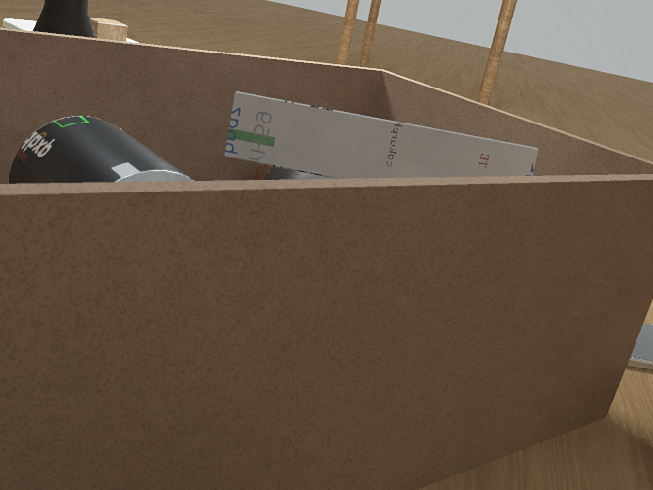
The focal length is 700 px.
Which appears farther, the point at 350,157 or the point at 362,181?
the point at 350,157

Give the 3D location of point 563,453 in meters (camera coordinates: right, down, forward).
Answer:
(0.144, 0.126, 0.421)

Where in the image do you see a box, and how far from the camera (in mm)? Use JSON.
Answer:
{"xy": [362, 144], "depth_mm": 411}

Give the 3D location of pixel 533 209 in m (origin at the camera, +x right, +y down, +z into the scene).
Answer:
(0.097, -0.017, 0.325)

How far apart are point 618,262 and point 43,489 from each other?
1.028ft

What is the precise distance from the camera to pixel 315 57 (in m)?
2.11

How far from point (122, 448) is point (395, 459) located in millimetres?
149

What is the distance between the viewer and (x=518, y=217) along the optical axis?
320 mm

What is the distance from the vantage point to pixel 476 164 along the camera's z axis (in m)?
0.40

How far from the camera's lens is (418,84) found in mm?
580

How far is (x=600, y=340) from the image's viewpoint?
41.9cm

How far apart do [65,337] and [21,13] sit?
184.4cm

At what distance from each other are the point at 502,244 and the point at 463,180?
0.147 feet

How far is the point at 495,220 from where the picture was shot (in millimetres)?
311

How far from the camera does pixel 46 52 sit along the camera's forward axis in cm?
45.1

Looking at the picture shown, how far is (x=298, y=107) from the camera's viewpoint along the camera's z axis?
16.33 inches
